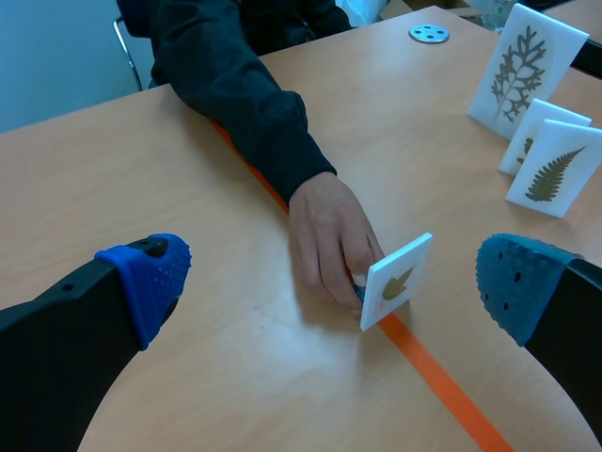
What distance separates the spot at pixel (370, 289) from the camera?
(A) 42.4 centimetres
(B) 27.7 centimetres
(C) 11.8 centimetres
(D) 18.0 centimetres
Answer:
(B)
What's farther from the viewpoint: the spot at pixel (531, 181) or the spot at pixel (210, 428)?
(A) the spot at pixel (531, 181)
(B) the spot at pixel (210, 428)
Answer:
(A)
How far is the fern card at (551, 174) from me, looking through this camera?
(A) 68.3 centimetres
(B) 209.0 centimetres
(C) 119.5 centimetres
(D) 39.1 centimetres
Answer:
(D)
If I drew a straight line from the spot at pixel (23, 274) to the fern card at (551, 174), how long would it be?
(A) 13.0 centimetres
(B) 26.9 centimetres
(C) 115.0 centimetres
(D) 55.6 centimetres
Answer:
(D)
Say whether the spot at pixel (268, 195) is located less than 81 centimetres from the camera that shot this.
(A) No
(B) Yes
Answer:
(B)
Check whether the distance from the camera to the spot at pixel (61, 181) is below 30 centimetres.
(A) Yes
(B) No
Answer:
(B)
